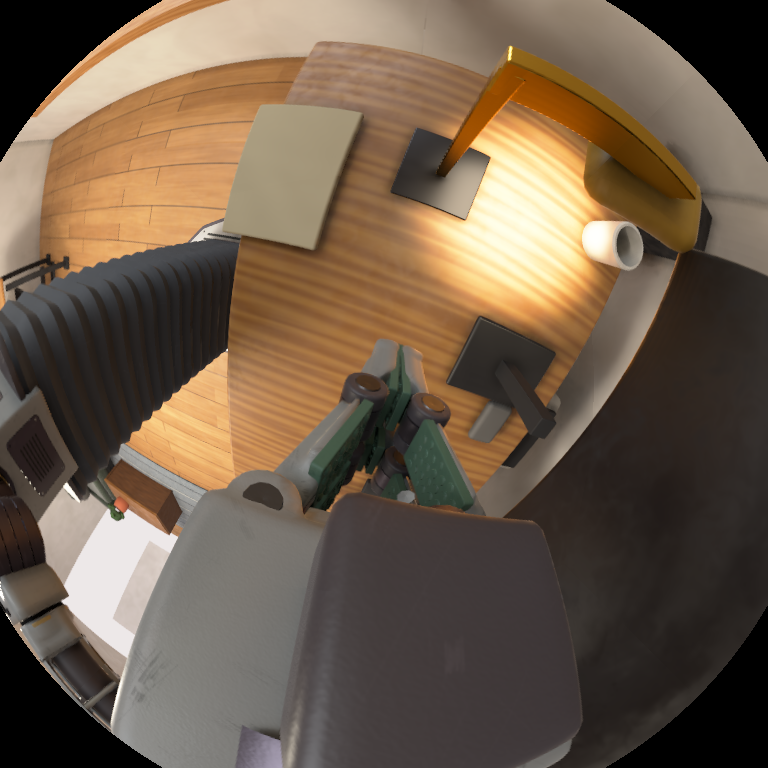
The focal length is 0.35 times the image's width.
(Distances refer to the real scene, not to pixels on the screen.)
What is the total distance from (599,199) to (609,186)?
0.055 feet

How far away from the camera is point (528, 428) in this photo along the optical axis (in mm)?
315

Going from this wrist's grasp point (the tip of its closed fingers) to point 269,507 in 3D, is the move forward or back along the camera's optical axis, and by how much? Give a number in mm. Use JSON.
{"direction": "back", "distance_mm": 93}

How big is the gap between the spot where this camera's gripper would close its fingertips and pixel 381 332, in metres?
0.323

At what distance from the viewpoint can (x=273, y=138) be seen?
0.860 ft

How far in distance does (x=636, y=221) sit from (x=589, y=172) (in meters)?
0.054

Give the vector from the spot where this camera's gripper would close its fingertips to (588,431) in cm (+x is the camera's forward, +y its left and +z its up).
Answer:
(7.7, -20.8, -4.1)

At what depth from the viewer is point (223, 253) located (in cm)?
66.9

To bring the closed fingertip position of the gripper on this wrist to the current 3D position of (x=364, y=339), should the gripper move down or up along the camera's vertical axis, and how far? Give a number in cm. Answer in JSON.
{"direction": "up", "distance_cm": 8.4}

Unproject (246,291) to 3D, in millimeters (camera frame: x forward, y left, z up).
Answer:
(414, 246, 165)

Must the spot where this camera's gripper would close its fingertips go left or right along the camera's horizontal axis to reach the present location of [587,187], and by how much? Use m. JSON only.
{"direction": "right", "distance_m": 0.155}

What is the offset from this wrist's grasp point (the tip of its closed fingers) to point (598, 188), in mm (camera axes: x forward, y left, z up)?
(-25, -157, 150)

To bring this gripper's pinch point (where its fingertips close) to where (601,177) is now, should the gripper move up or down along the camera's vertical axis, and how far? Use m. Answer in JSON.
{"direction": "up", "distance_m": 0.155}

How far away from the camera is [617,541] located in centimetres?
13.1

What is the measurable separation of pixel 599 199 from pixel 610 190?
0.049ft

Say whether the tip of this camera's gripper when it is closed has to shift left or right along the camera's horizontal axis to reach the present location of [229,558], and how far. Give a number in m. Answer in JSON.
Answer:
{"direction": "left", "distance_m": 0.024}

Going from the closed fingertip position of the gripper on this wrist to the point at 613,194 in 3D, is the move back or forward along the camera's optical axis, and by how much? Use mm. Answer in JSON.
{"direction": "back", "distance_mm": 30}

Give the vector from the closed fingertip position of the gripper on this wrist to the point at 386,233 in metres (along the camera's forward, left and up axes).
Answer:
(0.225, -0.004, 0.236)

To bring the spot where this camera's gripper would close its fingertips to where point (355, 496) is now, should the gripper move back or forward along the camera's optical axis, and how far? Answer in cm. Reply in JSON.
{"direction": "back", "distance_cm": 10.8}

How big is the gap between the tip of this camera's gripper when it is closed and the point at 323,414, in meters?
0.428
